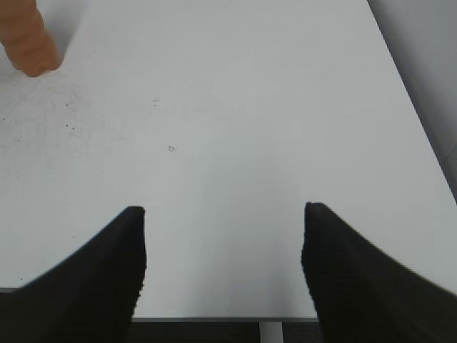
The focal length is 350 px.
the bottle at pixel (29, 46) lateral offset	Left: 23 centimetres
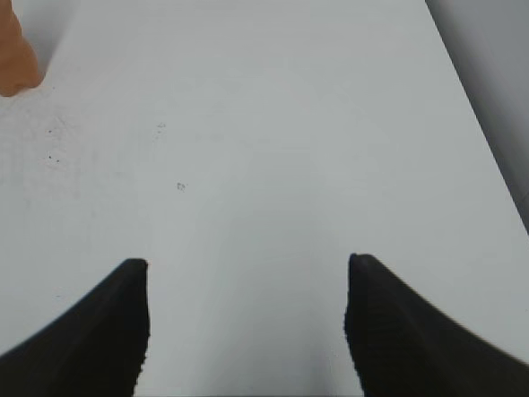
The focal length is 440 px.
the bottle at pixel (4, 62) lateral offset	Left: 23 centimetres
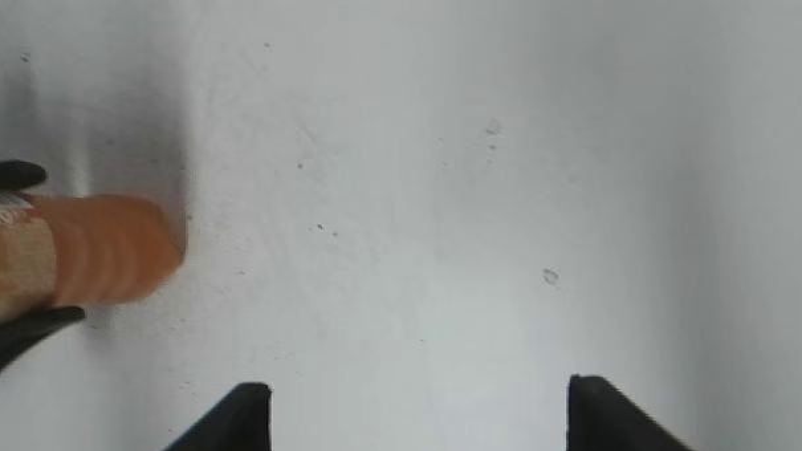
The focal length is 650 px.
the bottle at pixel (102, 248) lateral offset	Left: 14 centimetres
